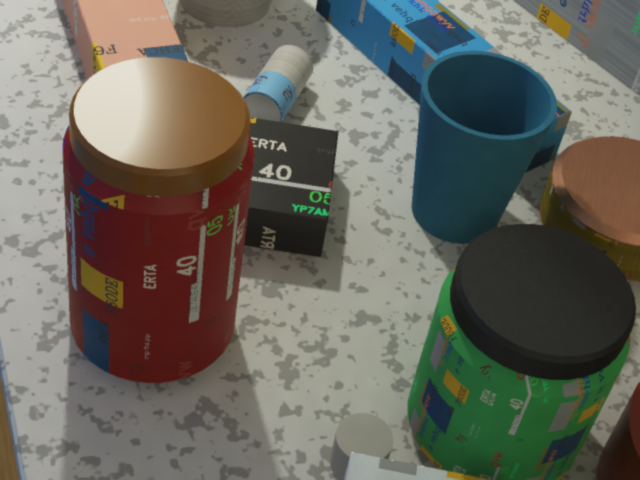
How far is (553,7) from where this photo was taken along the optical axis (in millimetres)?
779

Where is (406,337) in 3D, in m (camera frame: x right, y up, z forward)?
(0.043, -0.049, 0.588)

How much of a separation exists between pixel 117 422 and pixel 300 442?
0.274 ft

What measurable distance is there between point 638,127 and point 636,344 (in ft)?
0.583

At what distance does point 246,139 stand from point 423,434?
0.520 feet

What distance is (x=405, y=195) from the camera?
65.9cm

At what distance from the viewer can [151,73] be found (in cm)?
49.1

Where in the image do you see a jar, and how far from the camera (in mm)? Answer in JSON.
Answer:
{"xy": [155, 216], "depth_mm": 464}

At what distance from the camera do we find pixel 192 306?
51.1 centimetres

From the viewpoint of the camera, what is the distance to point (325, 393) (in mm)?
558

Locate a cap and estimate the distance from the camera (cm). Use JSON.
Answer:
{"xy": [359, 440], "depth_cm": 51.7}

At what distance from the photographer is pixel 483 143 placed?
574 millimetres

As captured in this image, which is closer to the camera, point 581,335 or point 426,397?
point 581,335

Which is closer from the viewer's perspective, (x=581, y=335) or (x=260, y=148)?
(x=581, y=335)

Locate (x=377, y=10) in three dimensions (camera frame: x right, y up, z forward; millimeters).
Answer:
(35, 139, 714)

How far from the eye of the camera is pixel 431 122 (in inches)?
23.08

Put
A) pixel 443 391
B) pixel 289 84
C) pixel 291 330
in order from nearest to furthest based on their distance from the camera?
pixel 443 391, pixel 291 330, pixel 289 84

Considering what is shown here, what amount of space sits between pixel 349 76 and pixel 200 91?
0.827ft

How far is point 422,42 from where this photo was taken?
696mm
